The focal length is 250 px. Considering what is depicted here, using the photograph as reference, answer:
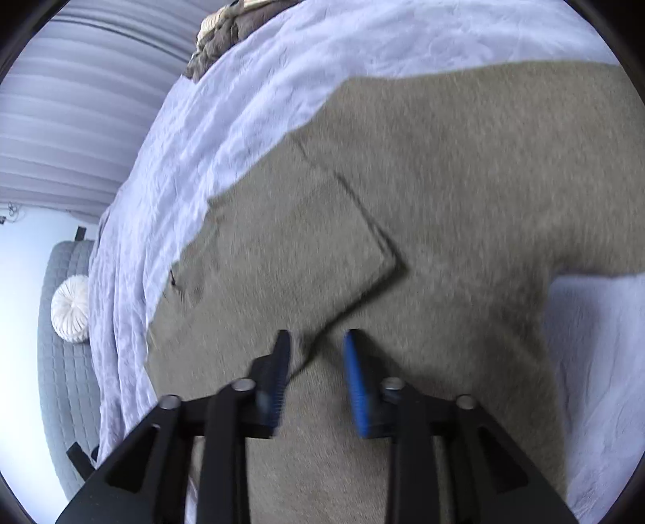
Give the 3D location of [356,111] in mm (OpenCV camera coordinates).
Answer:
(25, -104, 132)

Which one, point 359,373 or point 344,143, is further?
point 344,143

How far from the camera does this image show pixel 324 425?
0.119 m

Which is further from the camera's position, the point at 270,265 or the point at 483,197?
the point at 270,265

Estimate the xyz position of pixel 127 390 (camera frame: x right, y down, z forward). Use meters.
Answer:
(-0.501, 0.306, 0.466)

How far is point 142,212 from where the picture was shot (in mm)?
541

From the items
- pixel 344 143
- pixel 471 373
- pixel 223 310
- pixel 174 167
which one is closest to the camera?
pixel 471 373

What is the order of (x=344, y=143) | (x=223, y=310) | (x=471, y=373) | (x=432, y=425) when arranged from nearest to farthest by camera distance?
(x=432, y=425) < (x=471, y=373) < (x=344, y=143) < (x=223, y=310)

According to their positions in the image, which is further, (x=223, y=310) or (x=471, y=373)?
(x=223, y=310)

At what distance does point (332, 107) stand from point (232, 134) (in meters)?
0.139

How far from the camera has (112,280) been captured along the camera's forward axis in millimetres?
750

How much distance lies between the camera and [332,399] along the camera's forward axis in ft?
0.392

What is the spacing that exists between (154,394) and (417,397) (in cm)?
48.7

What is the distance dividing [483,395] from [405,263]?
6.9 centimetres

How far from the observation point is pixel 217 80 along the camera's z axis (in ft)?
0.994

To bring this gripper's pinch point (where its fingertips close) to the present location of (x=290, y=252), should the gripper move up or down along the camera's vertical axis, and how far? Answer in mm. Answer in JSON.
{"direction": "up", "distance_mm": 51}

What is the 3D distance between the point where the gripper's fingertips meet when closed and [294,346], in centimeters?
1.8

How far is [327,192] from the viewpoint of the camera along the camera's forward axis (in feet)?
0.459

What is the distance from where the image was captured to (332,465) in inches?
4.40

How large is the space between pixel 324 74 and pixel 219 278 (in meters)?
0.198

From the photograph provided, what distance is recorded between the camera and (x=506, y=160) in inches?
3.11

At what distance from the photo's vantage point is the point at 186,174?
294 mm

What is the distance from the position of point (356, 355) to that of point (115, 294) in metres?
0.951

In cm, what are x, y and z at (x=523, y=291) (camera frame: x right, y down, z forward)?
(8.1, 0.6, 7.3)

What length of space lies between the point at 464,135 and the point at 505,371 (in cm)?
10.9

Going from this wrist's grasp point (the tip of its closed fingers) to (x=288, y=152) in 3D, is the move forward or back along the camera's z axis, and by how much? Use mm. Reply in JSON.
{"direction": "forward", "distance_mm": 34}

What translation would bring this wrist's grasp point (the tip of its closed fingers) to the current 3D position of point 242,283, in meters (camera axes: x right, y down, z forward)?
(-0.056, -0.031, 0.050)
